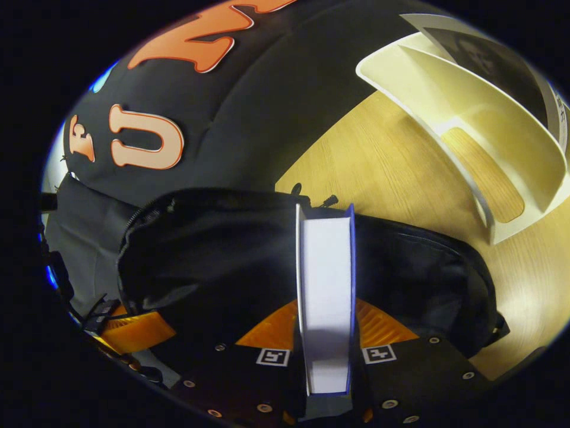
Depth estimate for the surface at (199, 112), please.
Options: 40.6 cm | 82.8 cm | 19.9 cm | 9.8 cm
40.6 cm
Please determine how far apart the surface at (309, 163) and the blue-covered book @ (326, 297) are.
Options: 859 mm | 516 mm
516 mm
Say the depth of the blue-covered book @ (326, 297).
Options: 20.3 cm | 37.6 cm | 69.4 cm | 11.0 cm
11.0 cm
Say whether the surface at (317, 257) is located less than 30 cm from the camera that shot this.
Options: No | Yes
Yes
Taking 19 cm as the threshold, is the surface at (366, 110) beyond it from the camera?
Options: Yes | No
Yes
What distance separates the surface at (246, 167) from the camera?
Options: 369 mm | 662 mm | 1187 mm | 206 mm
662 mm
